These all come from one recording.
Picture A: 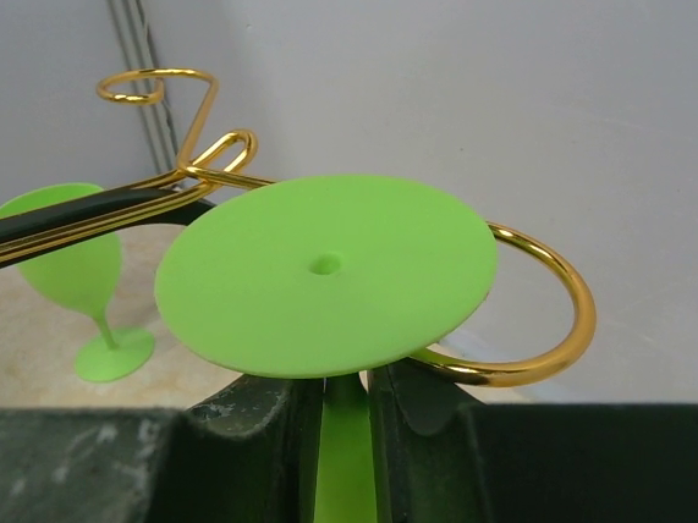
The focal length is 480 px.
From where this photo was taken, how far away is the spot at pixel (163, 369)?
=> 46.0 cm
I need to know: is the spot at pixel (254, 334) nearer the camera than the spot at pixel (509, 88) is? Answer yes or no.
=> Yes
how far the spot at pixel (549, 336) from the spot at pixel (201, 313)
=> 38.2 cm
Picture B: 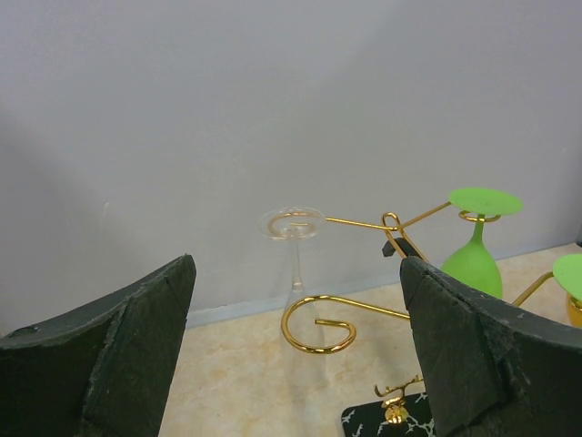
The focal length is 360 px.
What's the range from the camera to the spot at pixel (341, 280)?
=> 71.9 cm
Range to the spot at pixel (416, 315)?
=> 12.8 cm
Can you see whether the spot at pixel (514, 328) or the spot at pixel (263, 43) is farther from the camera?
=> The spot at pixel (263, 43)
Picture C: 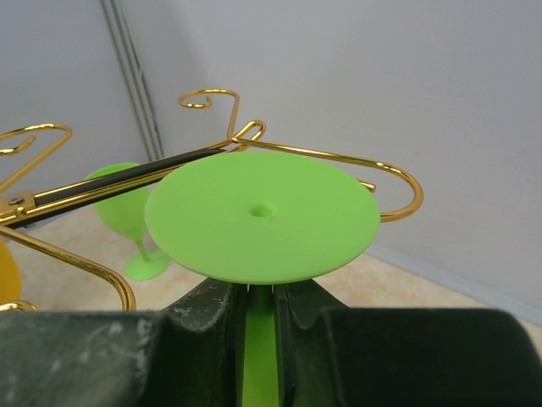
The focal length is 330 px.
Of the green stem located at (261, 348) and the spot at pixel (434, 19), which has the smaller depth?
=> The green stem located at (261, 348)
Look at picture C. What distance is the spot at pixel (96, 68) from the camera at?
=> 73.6 cm
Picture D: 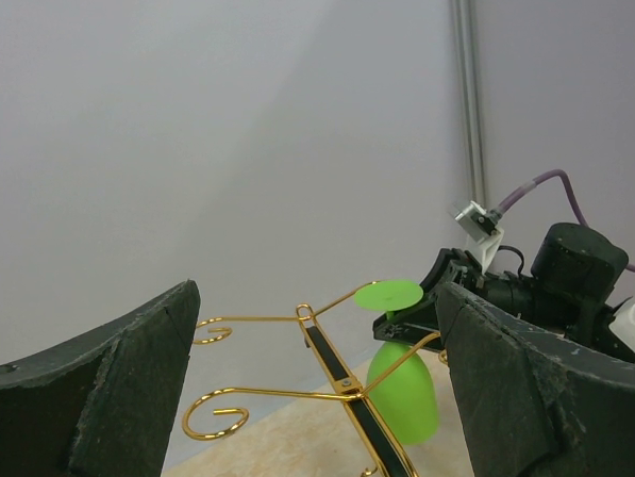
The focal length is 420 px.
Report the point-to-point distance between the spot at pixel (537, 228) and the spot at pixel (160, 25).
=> 76.8 cm
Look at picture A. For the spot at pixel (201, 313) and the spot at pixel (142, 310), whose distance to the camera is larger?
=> The spot at pixel (142, 310)
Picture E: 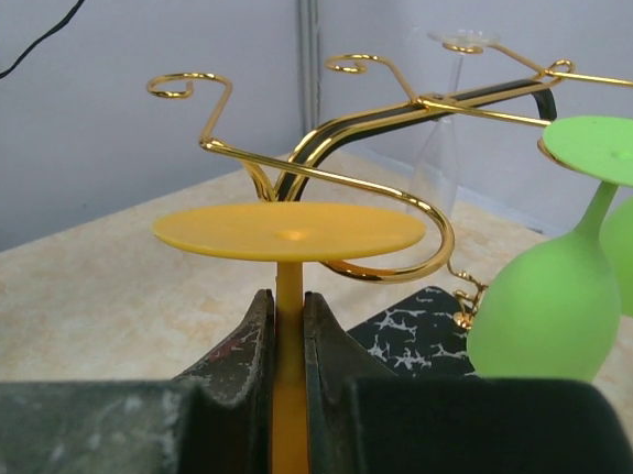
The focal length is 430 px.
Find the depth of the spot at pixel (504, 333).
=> 27.0 cm
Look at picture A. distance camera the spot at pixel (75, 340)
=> 49.8 cm
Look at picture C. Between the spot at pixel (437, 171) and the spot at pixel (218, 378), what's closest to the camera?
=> The spot at pixel (218, 378)
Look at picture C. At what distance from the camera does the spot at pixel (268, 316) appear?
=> 11.4 cm
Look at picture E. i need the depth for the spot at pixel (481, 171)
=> 74.0 cm
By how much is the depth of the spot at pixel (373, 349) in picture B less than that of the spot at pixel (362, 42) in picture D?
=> 17.2 cm
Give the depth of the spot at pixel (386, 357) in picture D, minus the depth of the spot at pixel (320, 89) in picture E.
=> -51.4 cm
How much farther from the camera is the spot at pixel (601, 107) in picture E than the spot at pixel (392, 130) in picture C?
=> 12.2 cm
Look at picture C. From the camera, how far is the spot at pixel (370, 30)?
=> 40.5 cm
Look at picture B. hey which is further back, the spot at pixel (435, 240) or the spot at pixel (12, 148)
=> The spot at pixel (435, 240)
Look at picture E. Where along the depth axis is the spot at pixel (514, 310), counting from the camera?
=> 26.2 cm
